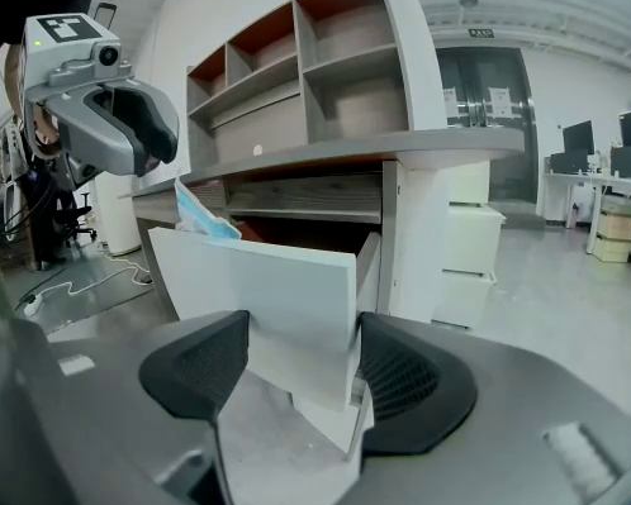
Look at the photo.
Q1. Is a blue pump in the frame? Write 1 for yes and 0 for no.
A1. 0

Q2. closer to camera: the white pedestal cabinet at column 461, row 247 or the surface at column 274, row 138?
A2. surface at column 274, row 138

